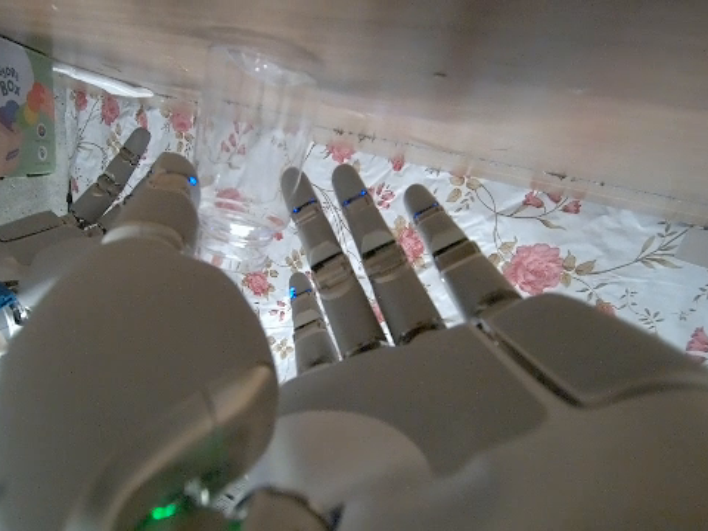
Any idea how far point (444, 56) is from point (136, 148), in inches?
I get 11.0 in.

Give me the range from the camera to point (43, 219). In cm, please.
That's 22.7 cm.

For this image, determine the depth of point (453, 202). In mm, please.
About 594 mm.

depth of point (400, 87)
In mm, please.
Looks like 139 mm.

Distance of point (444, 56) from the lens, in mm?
Roughly 99 mm from the viewpoint.

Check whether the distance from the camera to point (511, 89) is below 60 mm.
No

